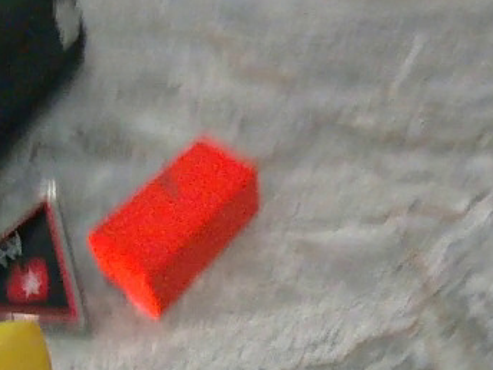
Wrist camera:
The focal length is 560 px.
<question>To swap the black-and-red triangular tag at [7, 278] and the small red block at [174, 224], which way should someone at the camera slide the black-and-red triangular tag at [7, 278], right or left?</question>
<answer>right</answer>
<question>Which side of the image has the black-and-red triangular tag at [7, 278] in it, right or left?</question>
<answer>left</answer>
